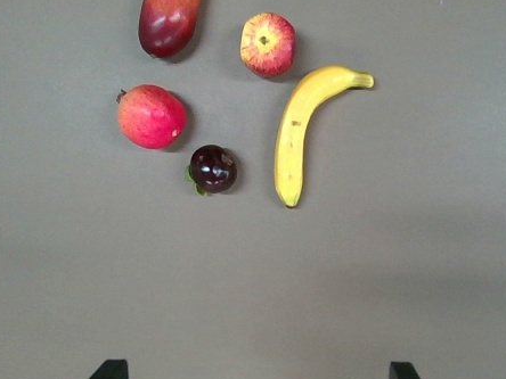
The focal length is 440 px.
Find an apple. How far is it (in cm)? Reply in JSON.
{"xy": [268, 33], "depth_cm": 50.2}
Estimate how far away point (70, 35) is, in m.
0.575
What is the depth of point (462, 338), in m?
0.604
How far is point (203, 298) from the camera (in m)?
0.616
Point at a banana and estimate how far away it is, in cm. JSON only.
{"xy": [324, 82], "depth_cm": 53.5}
